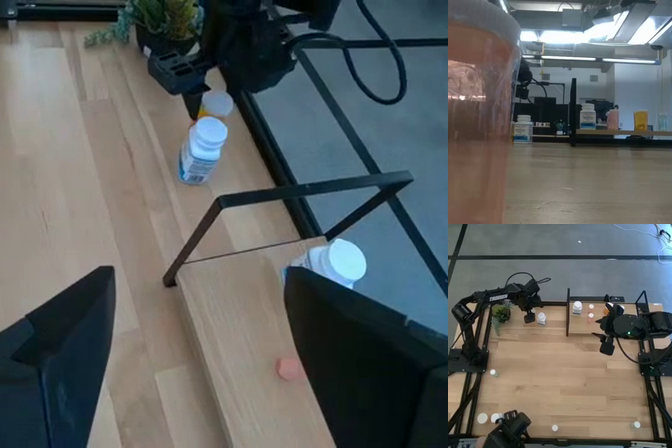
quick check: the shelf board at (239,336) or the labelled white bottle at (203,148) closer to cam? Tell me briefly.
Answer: It's the shelf board.
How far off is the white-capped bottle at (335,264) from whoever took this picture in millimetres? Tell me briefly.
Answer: Approximately 387 millimeters.
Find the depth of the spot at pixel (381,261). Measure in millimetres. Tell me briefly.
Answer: That's 1727 millimeters.
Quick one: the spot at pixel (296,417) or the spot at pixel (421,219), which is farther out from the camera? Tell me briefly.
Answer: the spot at pixel (421,219)
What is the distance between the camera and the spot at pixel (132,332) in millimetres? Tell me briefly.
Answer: Maybe 411 millimeters.
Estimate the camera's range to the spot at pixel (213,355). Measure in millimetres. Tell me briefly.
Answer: Around 389 millimeters.
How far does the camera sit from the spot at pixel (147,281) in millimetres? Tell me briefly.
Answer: 445 millimeters from the camera.
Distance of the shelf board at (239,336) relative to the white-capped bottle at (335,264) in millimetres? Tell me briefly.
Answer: It's about 115 millimeters.
